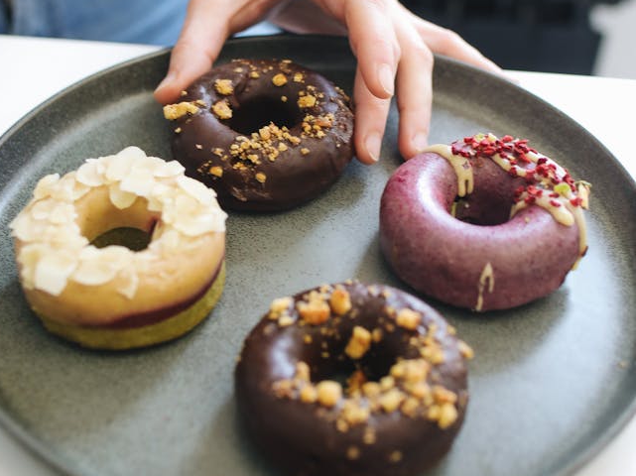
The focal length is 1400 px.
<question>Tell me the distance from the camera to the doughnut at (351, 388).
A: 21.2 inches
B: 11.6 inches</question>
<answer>A: 21.2 inches</answer>
